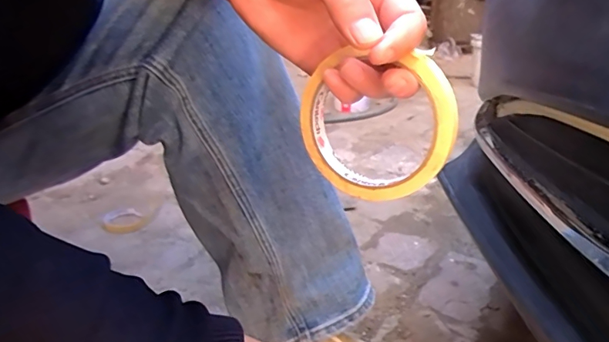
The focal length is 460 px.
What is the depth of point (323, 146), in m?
0.267
